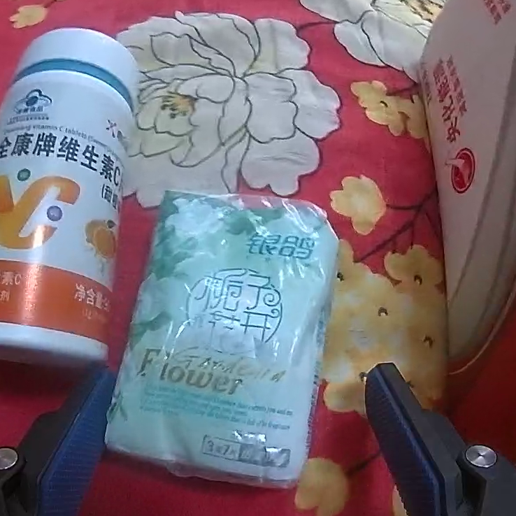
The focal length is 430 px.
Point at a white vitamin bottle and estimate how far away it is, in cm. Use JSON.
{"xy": [52, 205], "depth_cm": 10.6}
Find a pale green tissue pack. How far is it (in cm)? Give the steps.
Position in the image: (229, 330)
Edges: (131, 321), (323, 352)
Apparent span = sqrt((323 - 131)^2 + (352 - 321)^2) = 194 px
Real span ≈ 5.1 cm
Depth = focal length * real span / apparent span = 430 * 5.1 / 194 = 11.3 cm
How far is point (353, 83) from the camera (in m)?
0.17
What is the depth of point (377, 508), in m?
0.11
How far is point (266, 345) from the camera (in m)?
0.11
